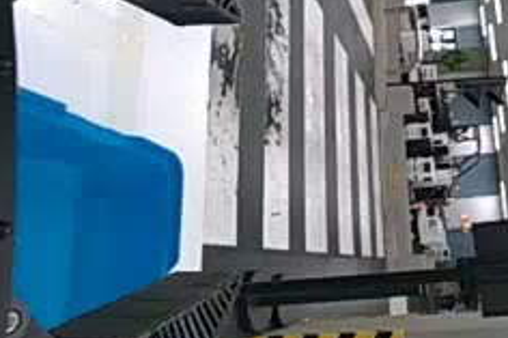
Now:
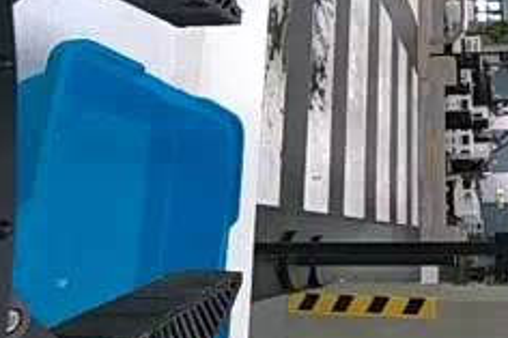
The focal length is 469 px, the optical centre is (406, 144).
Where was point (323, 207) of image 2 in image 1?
[284, 244]
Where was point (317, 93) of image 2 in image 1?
[273, 128]
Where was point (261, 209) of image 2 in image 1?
[214, 250]
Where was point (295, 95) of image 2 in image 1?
[250, 131]
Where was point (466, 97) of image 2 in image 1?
[425, 125]
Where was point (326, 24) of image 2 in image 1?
[279, 58]
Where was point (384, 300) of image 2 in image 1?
[350, 336]
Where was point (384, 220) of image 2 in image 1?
[348, 253]
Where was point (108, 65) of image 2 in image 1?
[23, 106]
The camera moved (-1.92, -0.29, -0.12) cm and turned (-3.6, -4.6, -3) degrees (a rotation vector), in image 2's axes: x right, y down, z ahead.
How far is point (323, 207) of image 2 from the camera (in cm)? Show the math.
Match in image 1: (284, 244)
Lens distortion: small
Without the rotation = (284, 244) rotated by (3.6, 4.6, 3) degrees = (320, 207)
Disparity in x = 320 - 323 = -3 px, too small to triangulate
Depth by eye ≈ 303.5 cm
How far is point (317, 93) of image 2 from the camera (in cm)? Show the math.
Match in image 1: (273, 128)
Lens distortion: small
Without the rotation = (273, 128) rotated by (3.6, 4.6, 3) degrees = (314, 93)
Disparity in x = 314 - 317 = -3 px, too small to triangulate
Depth by eye ≈ 299.6 cm
